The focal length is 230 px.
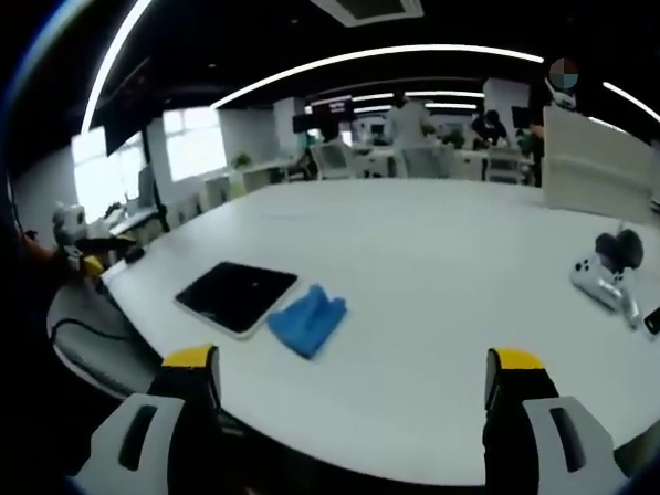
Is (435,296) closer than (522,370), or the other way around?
(522,370)

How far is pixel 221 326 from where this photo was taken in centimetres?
31.0

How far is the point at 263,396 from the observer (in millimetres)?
208

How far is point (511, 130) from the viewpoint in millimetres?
3177

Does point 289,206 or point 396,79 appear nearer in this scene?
point 289,206

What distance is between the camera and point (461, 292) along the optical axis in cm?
30.9

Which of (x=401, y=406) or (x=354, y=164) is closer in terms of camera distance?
(x=401, y=406)

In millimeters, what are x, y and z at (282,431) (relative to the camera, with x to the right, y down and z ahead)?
(-48, 175, 168)

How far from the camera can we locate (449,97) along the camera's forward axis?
4.36 m

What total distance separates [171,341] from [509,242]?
0.68m

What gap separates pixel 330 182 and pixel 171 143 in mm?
4700

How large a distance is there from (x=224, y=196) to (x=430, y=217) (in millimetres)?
4963

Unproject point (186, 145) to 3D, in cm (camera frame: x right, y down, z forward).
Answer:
(-324.5, -226.7, 414.2)

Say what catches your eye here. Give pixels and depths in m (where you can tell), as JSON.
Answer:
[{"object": "mirror", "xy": [236, 297]}, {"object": "cloth", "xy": [306, 319], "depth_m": 0.294}, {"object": "white game controller", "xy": [597, 283]}]

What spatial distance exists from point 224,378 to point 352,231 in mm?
441

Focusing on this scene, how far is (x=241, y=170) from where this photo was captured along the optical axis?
3986 mm

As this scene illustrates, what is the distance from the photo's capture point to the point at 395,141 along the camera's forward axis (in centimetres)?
233.3

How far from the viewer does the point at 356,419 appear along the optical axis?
175mm
